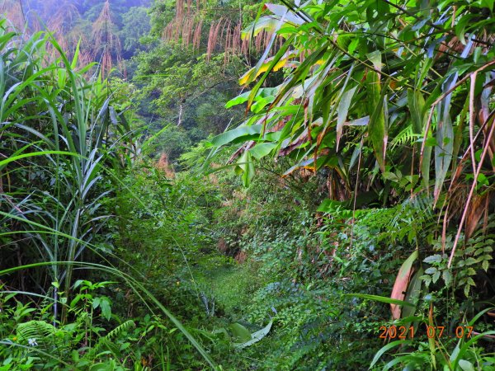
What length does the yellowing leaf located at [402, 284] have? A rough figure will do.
approx. 32 cm
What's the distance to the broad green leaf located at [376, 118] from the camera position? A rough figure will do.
approx. 266 cm
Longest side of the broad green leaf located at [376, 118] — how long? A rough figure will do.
approx. 41 cm
